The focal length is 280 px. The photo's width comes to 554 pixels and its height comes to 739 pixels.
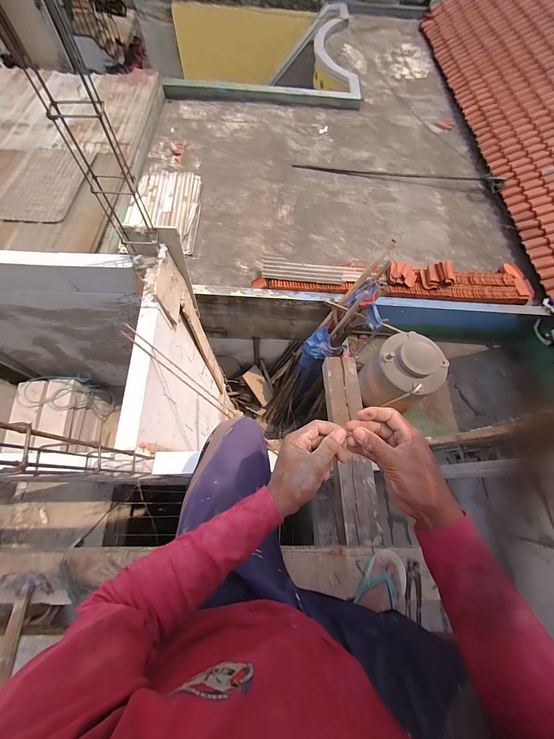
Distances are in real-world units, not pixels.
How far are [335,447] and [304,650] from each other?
0.244 meters

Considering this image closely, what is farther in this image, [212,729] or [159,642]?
[159,642]

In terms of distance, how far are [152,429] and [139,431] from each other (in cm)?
11.4

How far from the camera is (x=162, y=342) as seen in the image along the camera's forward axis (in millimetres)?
1251

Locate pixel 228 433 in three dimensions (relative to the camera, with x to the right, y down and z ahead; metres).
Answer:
(-0.108, 0.141, 0.613)

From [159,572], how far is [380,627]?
39.0 cm

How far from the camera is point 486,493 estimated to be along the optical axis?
93.1 cm

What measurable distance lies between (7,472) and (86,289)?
176.0 cm

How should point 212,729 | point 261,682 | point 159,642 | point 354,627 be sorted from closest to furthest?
1. point 212,729
2. point 261,682
3. point 159,642
4. point 354,627

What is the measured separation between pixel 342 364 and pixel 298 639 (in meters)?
0.843

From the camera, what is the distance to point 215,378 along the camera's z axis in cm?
256.2

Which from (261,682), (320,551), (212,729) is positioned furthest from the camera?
(320,551)

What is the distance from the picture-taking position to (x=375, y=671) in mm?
401

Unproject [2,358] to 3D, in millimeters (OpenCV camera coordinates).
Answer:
(-2029, -84, 2044)

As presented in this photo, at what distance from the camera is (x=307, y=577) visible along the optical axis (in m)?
0.755

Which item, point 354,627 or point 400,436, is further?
point 354,627

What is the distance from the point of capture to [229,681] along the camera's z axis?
0.222 metres

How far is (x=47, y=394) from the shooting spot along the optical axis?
7.527ft

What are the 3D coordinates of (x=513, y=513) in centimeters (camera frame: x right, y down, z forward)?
(71.3, 43.4, 83.4)

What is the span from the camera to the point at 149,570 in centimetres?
32.7

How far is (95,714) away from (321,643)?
0.981 feet

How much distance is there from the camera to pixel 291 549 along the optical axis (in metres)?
0.787

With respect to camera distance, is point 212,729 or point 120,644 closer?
point 212,729
